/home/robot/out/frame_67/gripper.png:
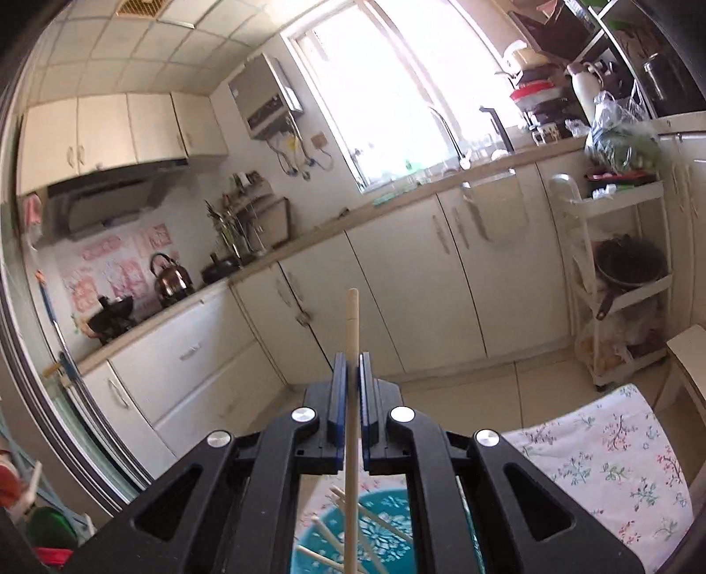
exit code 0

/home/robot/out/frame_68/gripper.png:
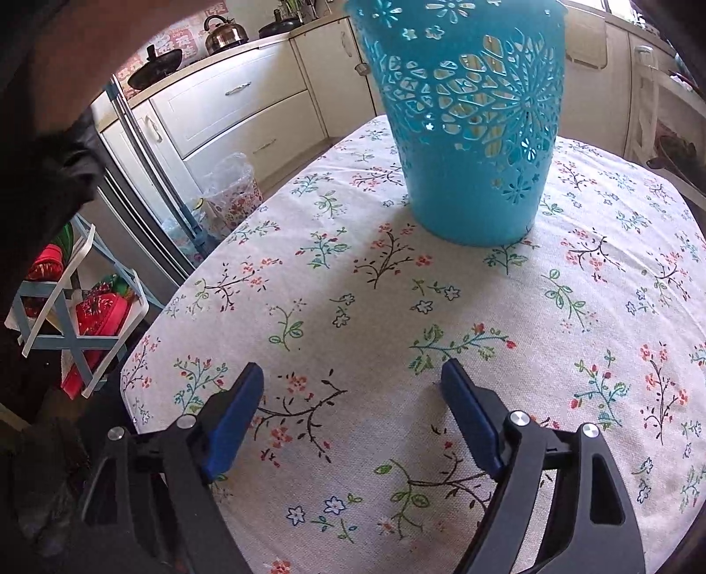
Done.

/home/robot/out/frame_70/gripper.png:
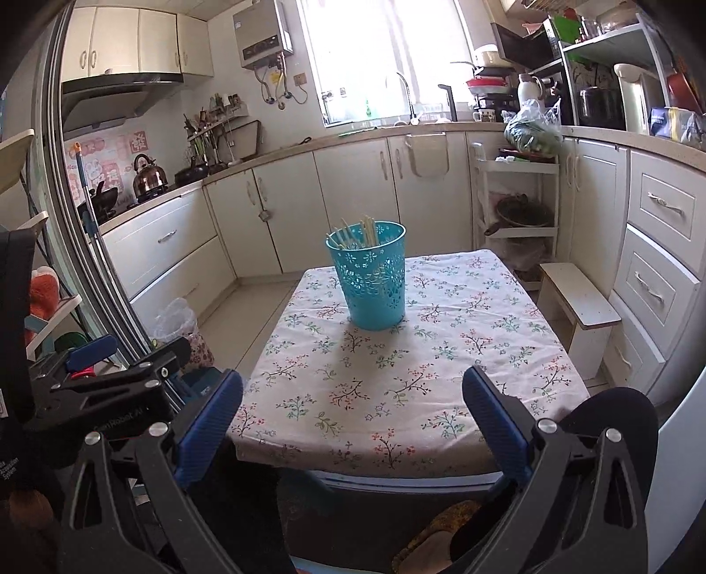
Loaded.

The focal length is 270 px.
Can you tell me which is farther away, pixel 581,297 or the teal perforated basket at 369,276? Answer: pixel 581,297
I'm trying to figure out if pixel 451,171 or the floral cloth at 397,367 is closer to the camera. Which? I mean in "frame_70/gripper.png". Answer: the floral cloth at 397,367
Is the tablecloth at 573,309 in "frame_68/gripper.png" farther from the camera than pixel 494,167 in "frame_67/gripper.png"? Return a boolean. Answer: false
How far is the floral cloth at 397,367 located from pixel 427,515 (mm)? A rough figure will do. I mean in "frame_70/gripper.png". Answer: 439 mm
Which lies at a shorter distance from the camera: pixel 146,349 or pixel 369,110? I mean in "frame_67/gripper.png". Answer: pixel 146,349
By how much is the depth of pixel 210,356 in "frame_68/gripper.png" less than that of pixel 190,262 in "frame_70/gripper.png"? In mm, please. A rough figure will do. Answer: 1170 mm
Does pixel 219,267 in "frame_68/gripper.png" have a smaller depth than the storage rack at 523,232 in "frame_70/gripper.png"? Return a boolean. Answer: true
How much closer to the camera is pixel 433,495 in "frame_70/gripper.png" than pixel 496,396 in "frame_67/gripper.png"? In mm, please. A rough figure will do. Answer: 346 mm
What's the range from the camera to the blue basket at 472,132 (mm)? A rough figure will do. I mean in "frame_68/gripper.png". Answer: 102 mm
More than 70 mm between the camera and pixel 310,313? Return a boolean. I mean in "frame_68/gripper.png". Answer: true
